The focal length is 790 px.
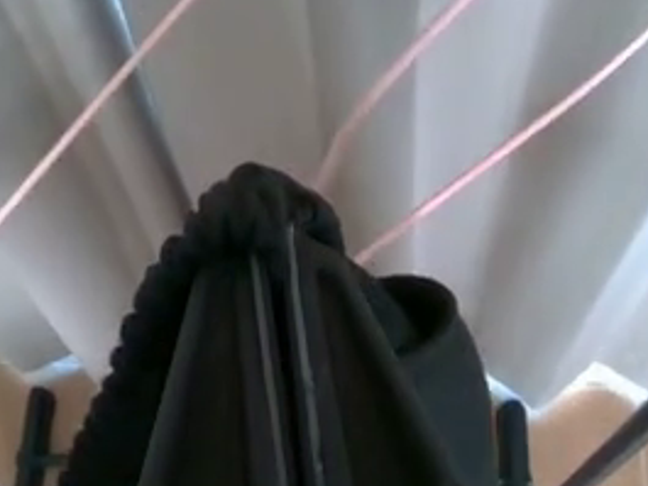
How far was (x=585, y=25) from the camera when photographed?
0.60 m

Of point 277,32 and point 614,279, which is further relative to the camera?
point 614,279

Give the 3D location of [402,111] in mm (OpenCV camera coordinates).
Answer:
(54, -96, 603)

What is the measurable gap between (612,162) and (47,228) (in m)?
0.55

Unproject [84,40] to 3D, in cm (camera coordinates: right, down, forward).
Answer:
(-16.5, -14.0, 53.9)

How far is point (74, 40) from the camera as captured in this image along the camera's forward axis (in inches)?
21.16

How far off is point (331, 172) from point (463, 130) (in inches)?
5.22

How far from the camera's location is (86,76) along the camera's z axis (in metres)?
0.57

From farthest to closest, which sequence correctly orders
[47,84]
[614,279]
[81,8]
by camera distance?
[614,279] > [47,84] > [81,8]

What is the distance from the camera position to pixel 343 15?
565mm

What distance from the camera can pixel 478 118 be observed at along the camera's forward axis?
2.197 ft

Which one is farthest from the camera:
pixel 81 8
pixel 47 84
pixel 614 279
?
pixel 614 279

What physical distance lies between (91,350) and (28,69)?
508 millimetres

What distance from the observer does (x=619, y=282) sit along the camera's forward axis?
0.84 meters

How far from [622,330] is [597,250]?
0.40m

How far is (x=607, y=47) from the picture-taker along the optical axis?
0.60 metres

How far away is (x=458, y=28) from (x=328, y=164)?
0.691 feet

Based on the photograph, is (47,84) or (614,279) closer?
(47,84)

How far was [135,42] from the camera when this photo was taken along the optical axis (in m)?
0.55

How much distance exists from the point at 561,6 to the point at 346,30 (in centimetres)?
14.9

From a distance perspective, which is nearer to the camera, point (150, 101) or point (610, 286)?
point (150, 101)

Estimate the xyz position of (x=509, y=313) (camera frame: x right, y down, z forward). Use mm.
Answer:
(226, 89, 1028)

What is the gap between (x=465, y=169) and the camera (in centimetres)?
73.2
